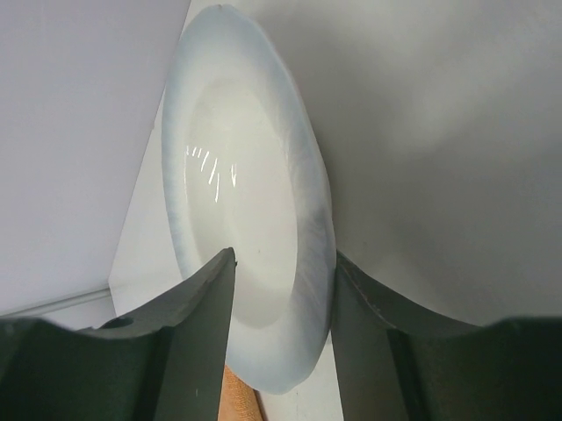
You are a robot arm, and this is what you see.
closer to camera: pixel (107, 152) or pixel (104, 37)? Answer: Pixel (104, 37), I think.
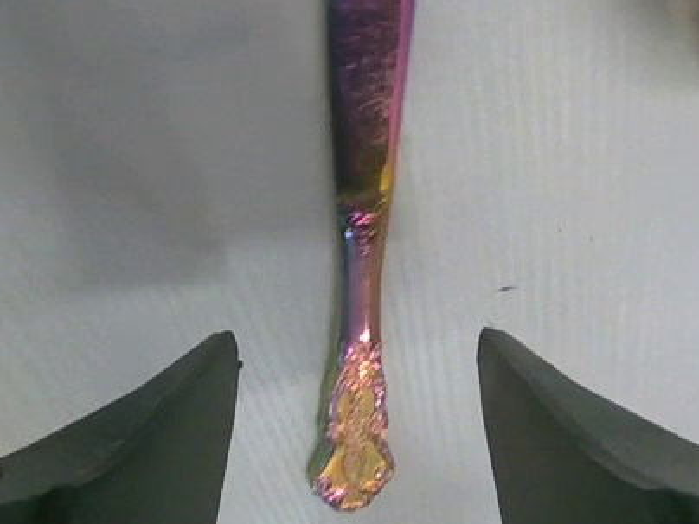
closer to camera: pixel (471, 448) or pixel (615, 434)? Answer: Pixel (615, 434), I think.
